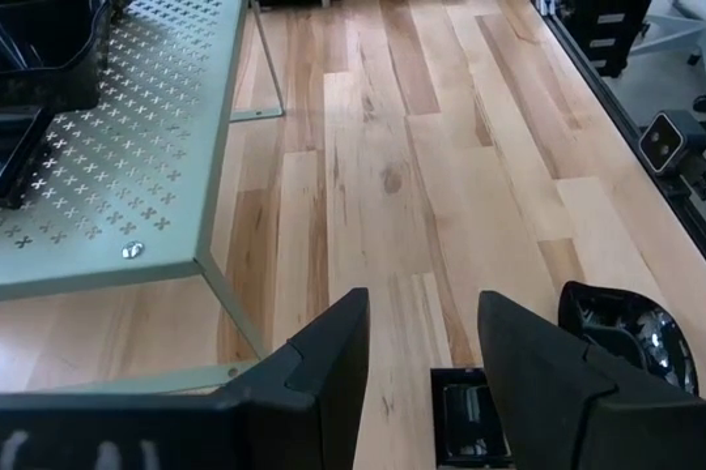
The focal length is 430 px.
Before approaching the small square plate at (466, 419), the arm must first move 37 millimetres to the right and 146 millimetres down.
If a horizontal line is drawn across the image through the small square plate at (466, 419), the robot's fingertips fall above it.
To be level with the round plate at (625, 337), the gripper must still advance 153 millimetres.
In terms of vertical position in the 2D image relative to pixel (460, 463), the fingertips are further up.
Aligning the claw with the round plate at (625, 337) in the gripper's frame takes 150 millimetres to the right and 108 millimetres down.
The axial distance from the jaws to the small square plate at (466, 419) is 119 millimetres.
